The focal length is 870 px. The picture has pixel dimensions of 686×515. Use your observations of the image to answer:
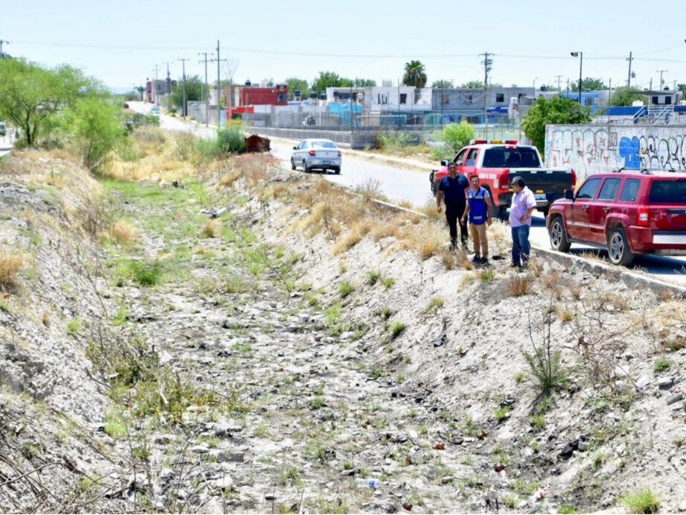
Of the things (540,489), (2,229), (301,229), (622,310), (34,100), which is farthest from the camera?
(34,100)

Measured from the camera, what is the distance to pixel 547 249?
17.3 metres

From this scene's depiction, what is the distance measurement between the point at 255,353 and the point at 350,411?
355 centimetres

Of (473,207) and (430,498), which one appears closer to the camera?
(430,498)

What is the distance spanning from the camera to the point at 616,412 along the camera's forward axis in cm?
957

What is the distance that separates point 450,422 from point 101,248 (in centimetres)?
1640

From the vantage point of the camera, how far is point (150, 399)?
12110mm

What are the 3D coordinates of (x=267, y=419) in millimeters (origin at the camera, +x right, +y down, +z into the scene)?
(-1030, 2223, 11887)

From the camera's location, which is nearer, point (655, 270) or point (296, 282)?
point (655, 270)

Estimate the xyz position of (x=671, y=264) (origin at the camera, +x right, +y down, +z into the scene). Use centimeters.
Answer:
(585, 12, 1555)

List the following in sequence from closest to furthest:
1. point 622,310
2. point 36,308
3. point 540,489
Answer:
point 540,489, point 622,310, point 36,308

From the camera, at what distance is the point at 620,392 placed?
988 cm

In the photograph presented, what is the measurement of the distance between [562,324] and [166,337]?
24.9 ft

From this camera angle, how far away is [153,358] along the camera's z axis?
1428 centimetres

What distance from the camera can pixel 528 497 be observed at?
9.12m

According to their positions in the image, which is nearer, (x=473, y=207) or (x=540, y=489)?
(x=540, y=489)

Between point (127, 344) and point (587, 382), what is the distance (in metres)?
8.13

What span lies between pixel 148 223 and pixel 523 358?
22044 mm

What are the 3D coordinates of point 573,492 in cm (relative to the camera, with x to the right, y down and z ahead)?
(234, 238, 884)

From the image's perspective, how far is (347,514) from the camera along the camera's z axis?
8.75 meters

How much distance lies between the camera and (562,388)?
34.9 feet

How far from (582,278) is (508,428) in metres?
3.86

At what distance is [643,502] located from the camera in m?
7.84
